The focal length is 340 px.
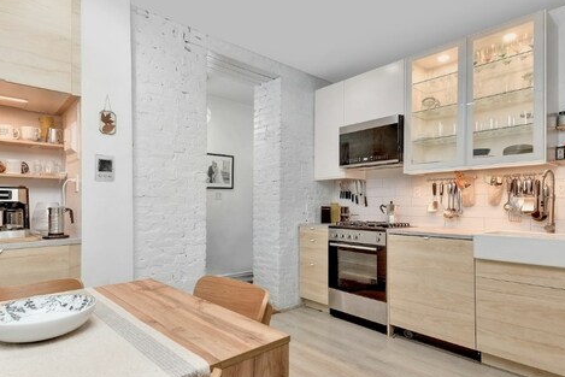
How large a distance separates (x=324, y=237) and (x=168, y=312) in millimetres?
2555

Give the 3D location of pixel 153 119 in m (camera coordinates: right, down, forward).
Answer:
(-1.03, -0.54, 2.68)

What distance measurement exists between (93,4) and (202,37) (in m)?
0.94

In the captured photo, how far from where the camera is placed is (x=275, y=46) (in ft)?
11.1

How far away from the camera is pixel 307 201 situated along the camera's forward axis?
394 centimetres

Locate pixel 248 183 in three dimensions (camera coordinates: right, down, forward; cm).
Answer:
(-54, -6, 525)

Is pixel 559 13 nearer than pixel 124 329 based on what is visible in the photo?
No

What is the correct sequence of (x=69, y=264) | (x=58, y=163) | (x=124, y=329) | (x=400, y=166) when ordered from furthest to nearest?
(x=400, y=166) > (x=58, y=163) > (x=69, y=264) > (x=124, y=329)

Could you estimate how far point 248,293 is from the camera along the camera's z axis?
1309 mm

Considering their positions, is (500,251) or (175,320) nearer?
(175,320)

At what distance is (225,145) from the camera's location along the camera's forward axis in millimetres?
4976

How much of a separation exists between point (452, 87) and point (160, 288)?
9.40 ft

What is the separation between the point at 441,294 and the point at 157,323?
2.33m

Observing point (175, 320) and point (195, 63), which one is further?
point (195, 63)

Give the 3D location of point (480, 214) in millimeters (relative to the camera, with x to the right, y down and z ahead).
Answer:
(1662, 240, 3102)

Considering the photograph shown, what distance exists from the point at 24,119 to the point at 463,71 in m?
3.45

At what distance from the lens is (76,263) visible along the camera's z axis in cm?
213

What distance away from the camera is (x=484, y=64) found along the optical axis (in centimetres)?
294

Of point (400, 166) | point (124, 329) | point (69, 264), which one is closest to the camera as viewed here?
point (124, 329)

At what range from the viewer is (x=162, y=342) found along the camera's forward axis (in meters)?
0.85

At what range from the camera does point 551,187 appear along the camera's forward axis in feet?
9.03

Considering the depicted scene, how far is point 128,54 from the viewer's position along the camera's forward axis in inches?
98.3

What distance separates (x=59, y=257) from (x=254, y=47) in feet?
8.23
